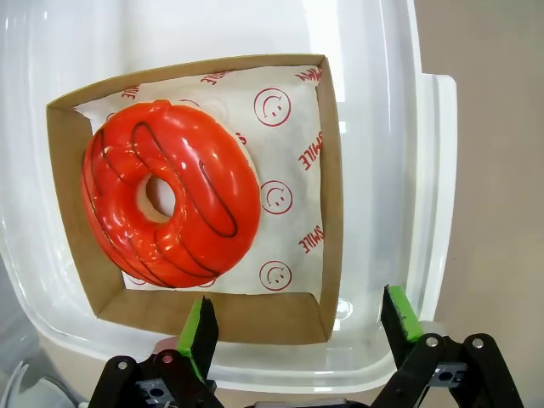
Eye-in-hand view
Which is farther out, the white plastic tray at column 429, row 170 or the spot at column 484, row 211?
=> The farther one is the spot at column 484, row 211.
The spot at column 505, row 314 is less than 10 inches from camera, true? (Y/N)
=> Y
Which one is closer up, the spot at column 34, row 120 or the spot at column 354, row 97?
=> The spot at column 354, row 97, it seems.
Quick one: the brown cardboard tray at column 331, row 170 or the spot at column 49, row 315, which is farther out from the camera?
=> Probably the spot at column 49, row 315.
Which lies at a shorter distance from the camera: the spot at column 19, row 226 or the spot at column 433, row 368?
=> That's the spot at column 433, row 368.
